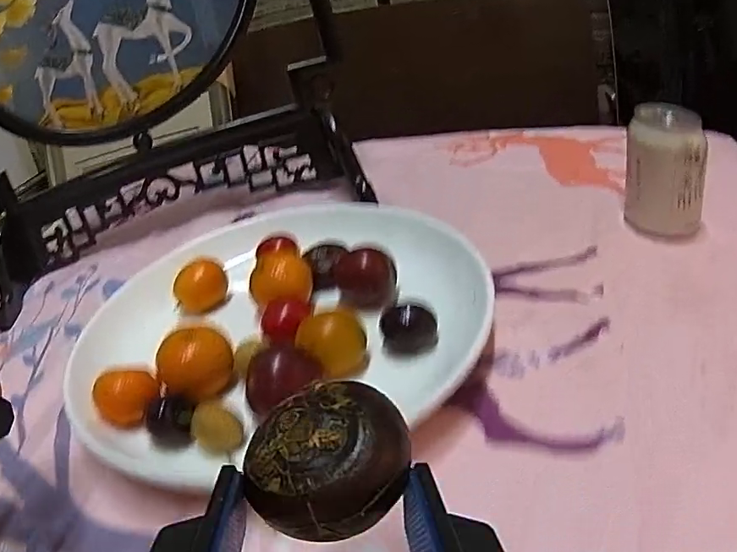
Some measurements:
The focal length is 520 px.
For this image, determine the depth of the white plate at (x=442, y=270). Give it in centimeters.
Depth: 31.4 cm.
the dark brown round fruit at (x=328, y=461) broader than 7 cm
no
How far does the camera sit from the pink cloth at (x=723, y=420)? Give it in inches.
It's about 7.7 in away.
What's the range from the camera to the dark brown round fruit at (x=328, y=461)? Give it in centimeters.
Maybe 11.2 cm.
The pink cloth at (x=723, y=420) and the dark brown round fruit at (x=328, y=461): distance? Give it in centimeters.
I'd say 20.8 cm.
